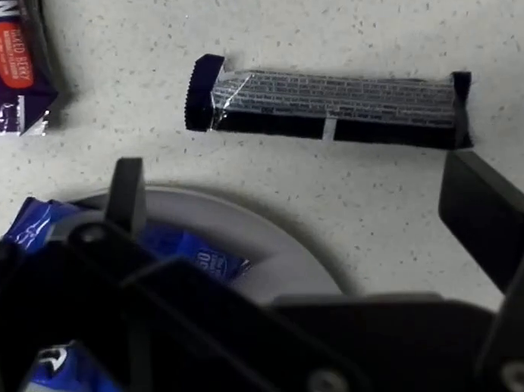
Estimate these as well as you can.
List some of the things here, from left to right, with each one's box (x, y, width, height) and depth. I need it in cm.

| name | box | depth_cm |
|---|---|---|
| blue snack packet | [4, 197, 78, 57] | 31.0 |
| gray plate | [74, 186, 268, 117] | 34.3 |
| blue snack packet | [138, 223, 111, 59] | 32.7 |
| dark blue bar wrapper | [185, 54, 288, 96] | 31.4 |

